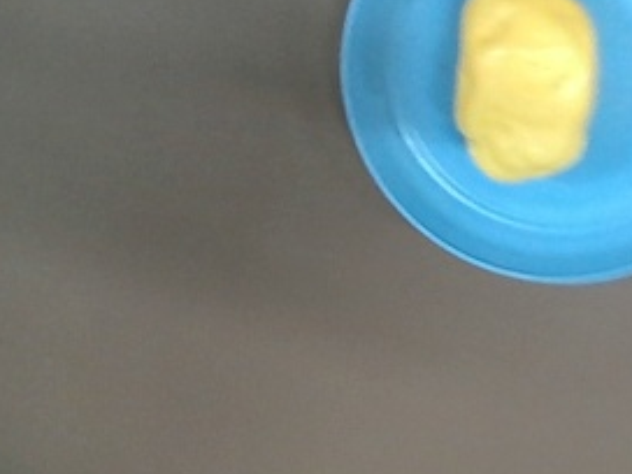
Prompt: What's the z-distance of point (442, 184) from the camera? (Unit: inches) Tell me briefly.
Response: The depth of point (442, 184) is 16.9 in.

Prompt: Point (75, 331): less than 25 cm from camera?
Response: no

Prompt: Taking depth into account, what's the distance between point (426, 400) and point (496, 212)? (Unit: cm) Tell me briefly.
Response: The segment joining point (426, 400) and point (496, 212) has a length of 12.7 cm.

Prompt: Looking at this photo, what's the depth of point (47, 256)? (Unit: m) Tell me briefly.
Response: The z-distance from the camera to point (47, 256) is 0.539 m.

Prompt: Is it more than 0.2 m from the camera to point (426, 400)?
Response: yes

